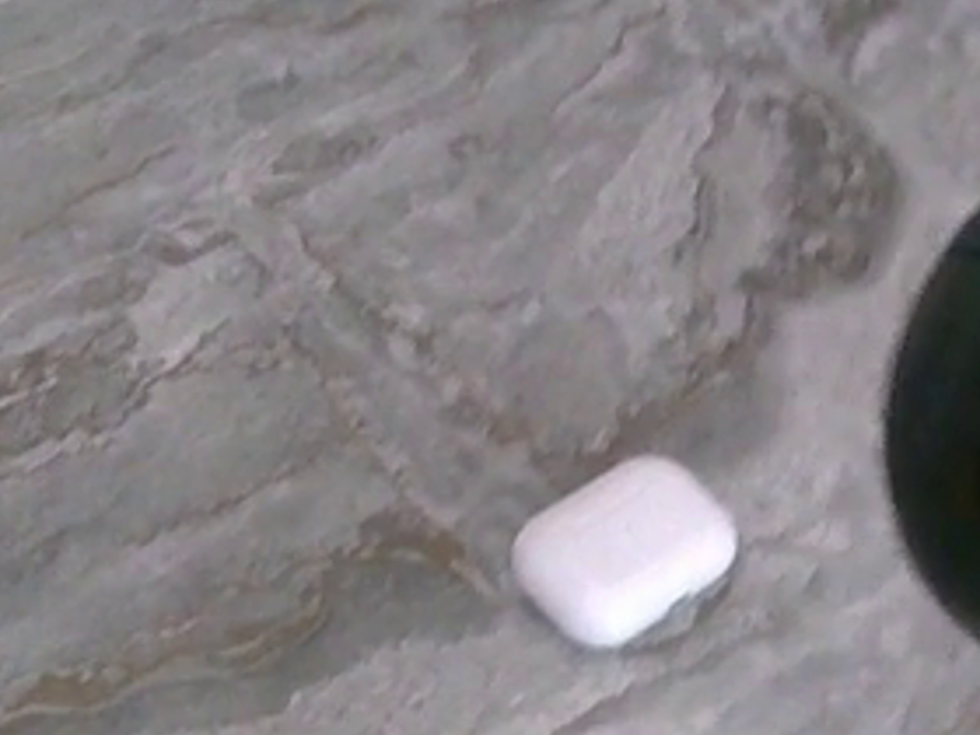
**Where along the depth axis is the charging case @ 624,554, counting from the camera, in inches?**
14.8 inches

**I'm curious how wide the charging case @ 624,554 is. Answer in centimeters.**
5.9 centimeters

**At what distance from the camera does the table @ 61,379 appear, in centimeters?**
42.1 centimeters

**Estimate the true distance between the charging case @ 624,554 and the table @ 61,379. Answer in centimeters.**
18.8 centimeters

